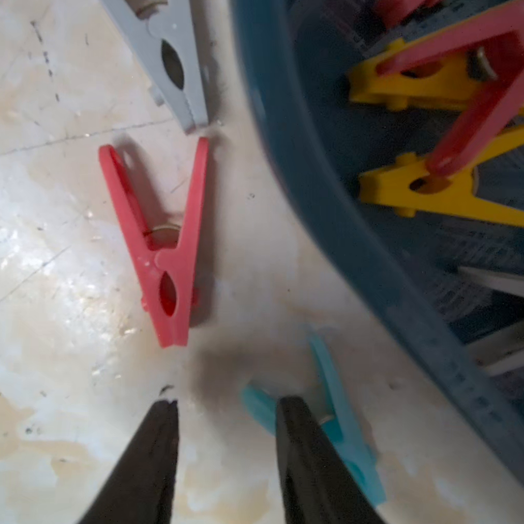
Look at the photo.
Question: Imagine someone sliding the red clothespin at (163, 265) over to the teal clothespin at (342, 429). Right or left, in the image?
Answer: Right.

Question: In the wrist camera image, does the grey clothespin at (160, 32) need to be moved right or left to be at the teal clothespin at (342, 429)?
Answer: Right.

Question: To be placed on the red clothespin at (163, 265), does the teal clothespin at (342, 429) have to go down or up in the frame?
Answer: Up.

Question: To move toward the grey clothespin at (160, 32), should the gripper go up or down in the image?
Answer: Up.

